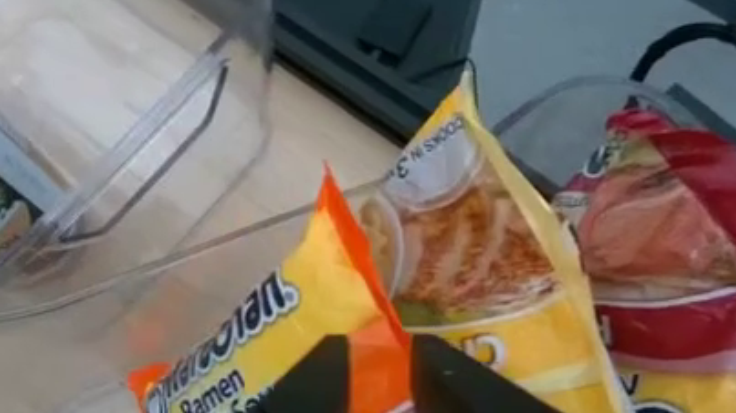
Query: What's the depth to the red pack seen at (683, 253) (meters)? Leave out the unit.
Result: 0.149
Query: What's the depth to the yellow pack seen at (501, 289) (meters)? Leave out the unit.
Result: 0.150
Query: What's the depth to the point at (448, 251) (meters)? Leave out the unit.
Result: 0.161
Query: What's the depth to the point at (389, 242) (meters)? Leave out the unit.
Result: 0.171
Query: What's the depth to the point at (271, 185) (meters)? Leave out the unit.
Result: 0.275
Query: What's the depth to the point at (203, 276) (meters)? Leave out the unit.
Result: 0.257
